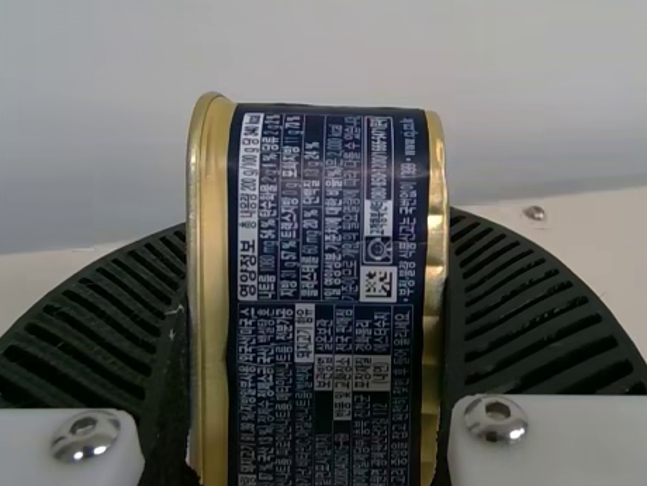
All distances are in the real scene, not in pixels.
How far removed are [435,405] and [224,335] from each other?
4.1 centimetres

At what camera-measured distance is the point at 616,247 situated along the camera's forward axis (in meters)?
0.330

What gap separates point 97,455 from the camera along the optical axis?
0.066 m

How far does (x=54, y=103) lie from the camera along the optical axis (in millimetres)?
287

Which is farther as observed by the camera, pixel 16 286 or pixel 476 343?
pixel 16 286

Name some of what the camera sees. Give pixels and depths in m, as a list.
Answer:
- can (324,327): 0.101 m

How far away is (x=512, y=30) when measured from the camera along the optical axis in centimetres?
34.3

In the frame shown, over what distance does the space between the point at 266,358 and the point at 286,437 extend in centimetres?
1.6

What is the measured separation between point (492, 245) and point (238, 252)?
5.2cm

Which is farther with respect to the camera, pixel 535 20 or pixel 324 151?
pixel 535 20

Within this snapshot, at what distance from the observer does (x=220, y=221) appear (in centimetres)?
9.9

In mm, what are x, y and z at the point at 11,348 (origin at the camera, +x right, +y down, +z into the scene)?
(-48, 16, 89)

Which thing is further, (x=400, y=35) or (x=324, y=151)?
(x=400, y=35)

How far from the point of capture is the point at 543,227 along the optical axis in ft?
1.116

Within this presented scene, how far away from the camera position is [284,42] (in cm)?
30.2

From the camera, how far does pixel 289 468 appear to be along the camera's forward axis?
10.5cm

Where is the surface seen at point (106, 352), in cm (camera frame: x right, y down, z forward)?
(-3.4, 1.7, 9.0)

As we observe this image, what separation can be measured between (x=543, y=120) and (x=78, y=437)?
15.68 inches
